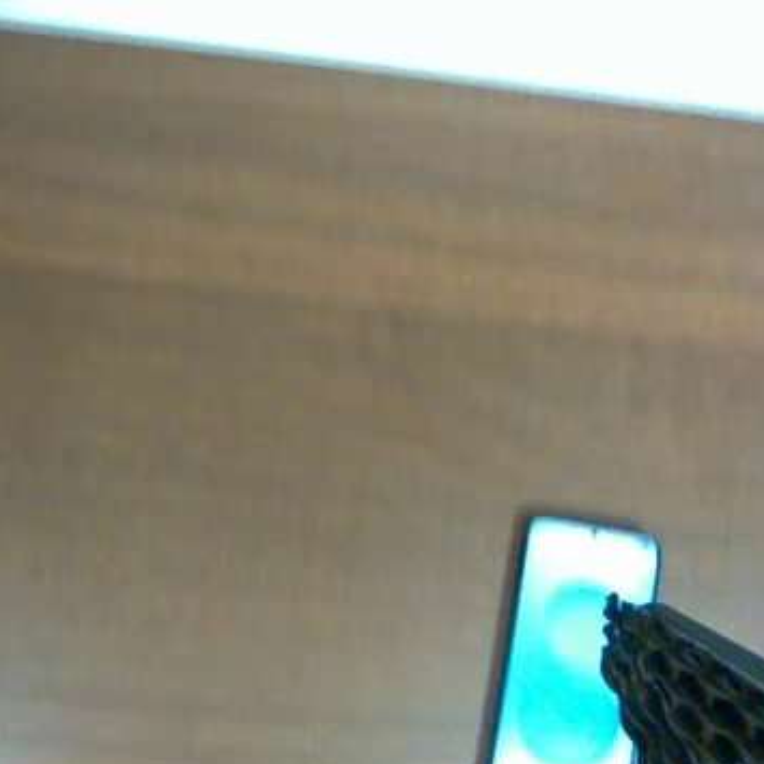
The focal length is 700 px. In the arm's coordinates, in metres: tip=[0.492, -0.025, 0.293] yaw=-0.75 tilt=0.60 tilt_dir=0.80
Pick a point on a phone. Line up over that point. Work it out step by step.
Phone: pixel (558, 734)
Spot straight below the gripper: (292, 524)
Gap right in the image ~ 0.147 m
Gap up in the image ~ -0.113 m
Image right, in the arm's axes = (cos(yaw), sin(yaw)) = (cos(-0.75), sin(-0.75)) = (0.732, -0.682)
Image up, in the arm's axes = (-sin(yaw), cos(yaw)) = (0.682, 0.732)
Move = gap right * image right + gap up * image up = 0.147 * (0.732, -0.682) + (-0.113) * (0.682, 0.732) = (0.031, -0.183) m
Goal = tip + move = (0.492, -0.025) + (0.031, -0.183) = (0.523, -0.208) m
Length of the move = sqrt(0.031**2 + (-0.183)**2) = 0.186 m
Already lined up (within 0.02 m)? 0.186 >= 0.02, so no
